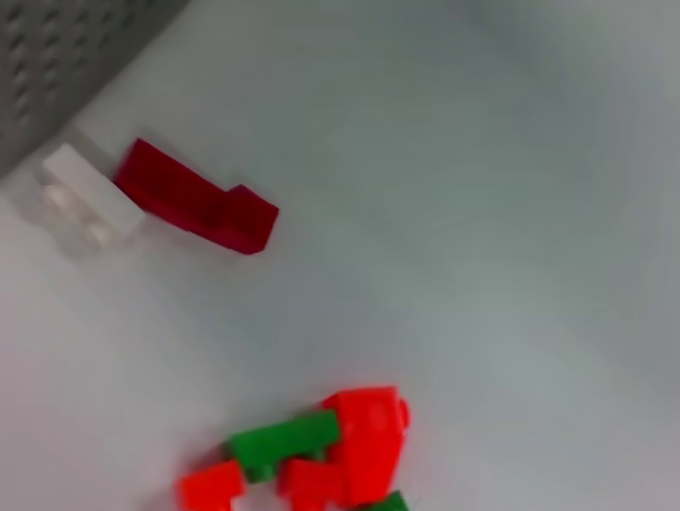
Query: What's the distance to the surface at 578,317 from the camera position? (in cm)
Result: 28.3
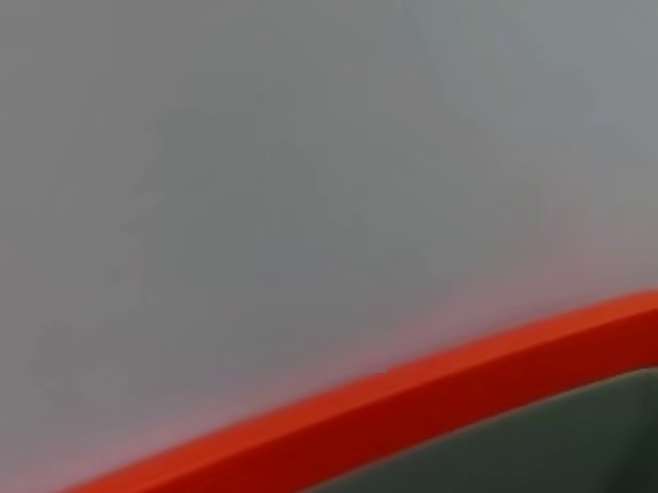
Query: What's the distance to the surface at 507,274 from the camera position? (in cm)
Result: 35.8
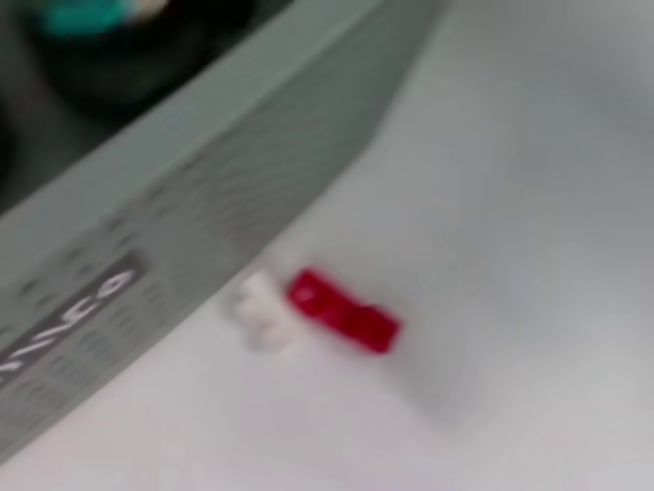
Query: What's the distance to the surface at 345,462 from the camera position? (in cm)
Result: 24.9
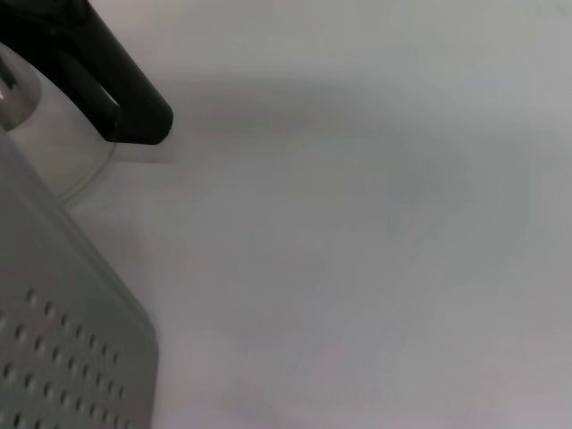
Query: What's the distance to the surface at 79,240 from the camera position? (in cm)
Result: 18.0
